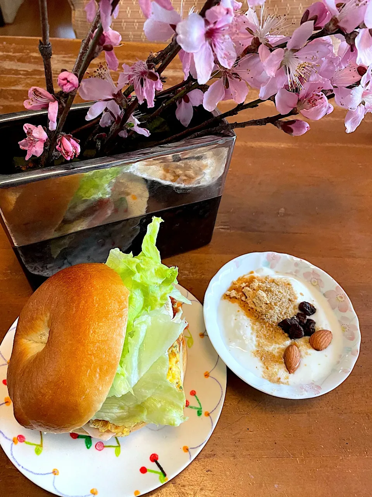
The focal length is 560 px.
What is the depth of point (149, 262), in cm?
36.3
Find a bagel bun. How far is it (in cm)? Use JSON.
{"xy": [68, 348], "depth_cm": 31.1}
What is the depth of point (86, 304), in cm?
32.0
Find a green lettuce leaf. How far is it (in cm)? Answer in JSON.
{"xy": [145, 310], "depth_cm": 35.8}
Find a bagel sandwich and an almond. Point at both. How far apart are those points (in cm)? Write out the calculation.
Bagel sandwich: pixel (102, 347), depth ≈ 31.4 cm
Almond: pixel (292, 358), depth ≈ 38.2 cm
Difference across the image ≈ 12.1 cm
Depth difference = 38.2 - 31.4 = 6.8 cm
Distance = √(difference across the image² + depth difference²) = √(12.1² + 6.8²) = 13.9 cm
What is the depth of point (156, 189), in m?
0.379
